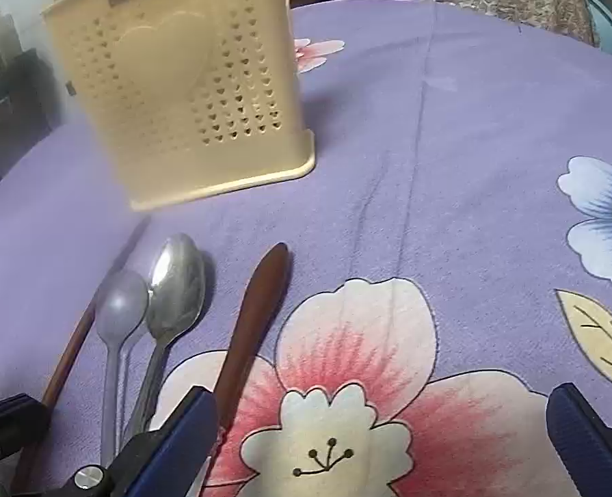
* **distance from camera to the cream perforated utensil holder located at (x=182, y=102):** 0.228 metres
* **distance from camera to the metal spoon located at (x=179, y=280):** 0.192 metres
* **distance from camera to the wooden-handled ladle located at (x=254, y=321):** 0.177 metres
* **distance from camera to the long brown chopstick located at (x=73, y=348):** 0.198 metres
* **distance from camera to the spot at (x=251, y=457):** 0.140 metres
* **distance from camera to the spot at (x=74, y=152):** 0.409 metres
